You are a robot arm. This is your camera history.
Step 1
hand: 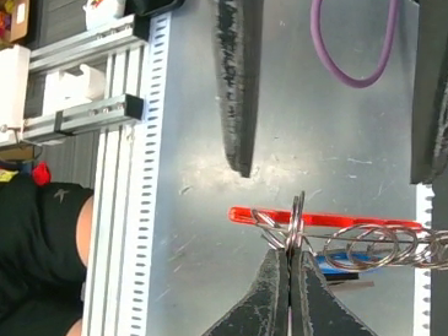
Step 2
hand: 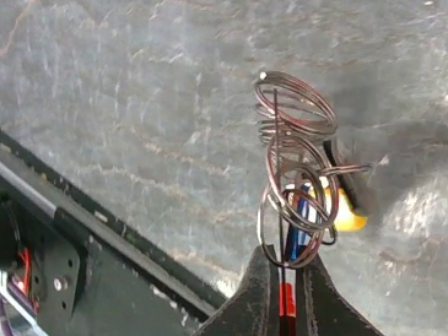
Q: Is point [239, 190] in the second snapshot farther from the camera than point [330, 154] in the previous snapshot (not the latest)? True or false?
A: False.
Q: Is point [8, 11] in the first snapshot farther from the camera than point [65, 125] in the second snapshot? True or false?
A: True.
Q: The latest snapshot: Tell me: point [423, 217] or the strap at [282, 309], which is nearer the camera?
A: The strap at [282, 309].
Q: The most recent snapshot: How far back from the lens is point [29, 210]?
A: About 453 millimetres.
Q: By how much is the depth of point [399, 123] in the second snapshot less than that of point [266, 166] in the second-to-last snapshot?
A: 322 millimetres.
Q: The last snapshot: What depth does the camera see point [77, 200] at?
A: About 433 millimetres.
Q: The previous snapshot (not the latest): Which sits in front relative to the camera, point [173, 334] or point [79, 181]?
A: Point [173, 334].
